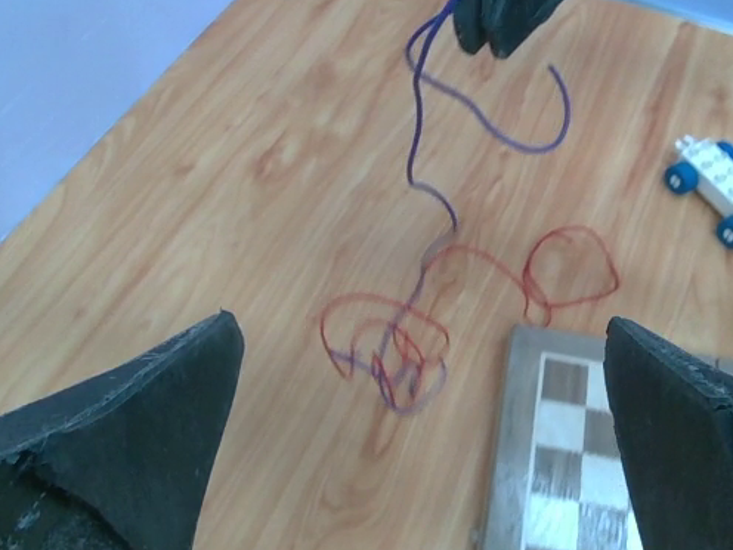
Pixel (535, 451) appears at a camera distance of 40.3 centimeters.
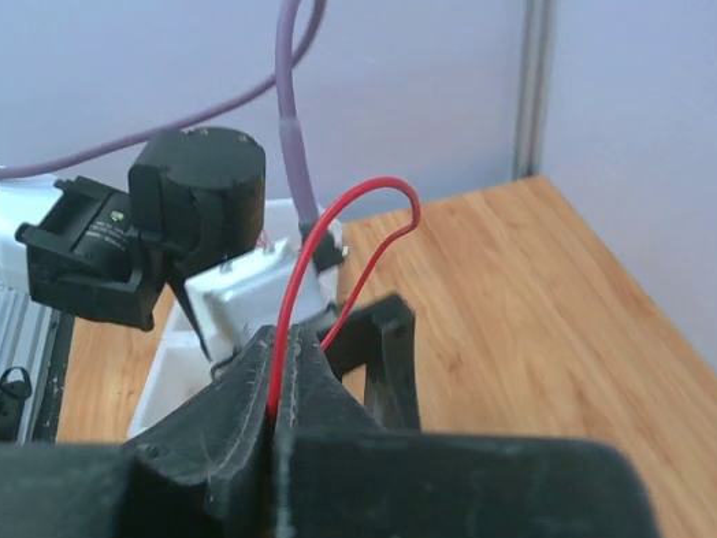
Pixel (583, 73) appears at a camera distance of 72.9 centimeters.
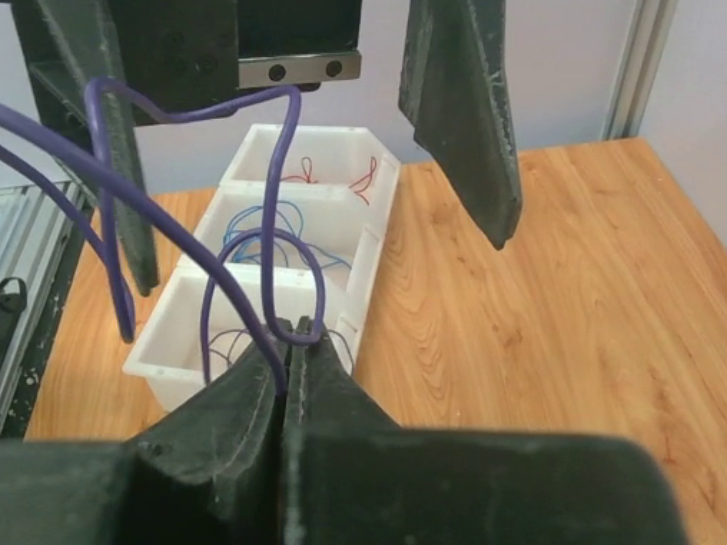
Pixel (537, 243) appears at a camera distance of 68.0 centimeters.
